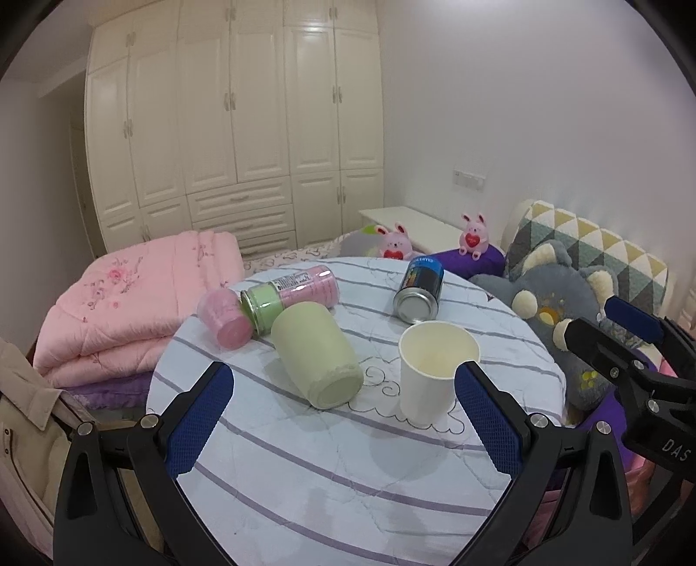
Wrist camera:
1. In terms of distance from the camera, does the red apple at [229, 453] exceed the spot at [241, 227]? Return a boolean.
Not in the image.
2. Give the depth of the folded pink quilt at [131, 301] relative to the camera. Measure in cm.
~72 cm.
